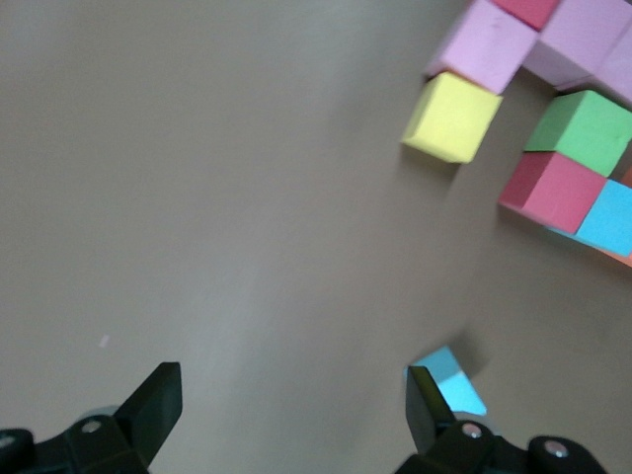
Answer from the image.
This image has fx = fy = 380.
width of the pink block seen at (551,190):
7.9 cm.
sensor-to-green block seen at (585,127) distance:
35.3 cm.
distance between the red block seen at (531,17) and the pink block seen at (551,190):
15.6 cm.
